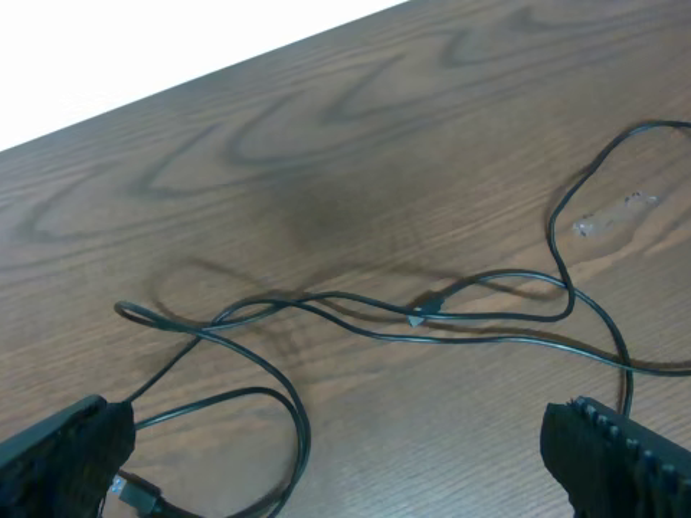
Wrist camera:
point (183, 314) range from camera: 39.8 centimeters
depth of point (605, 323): 37.9 centimeters
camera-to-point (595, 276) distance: 39.3 centimeters
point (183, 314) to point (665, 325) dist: 39.7 centimeters
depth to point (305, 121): 45.9 centimeters
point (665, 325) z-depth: 37.6 centimeters
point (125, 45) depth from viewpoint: 42.3 centimeters
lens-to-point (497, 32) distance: 48.6 centimeters
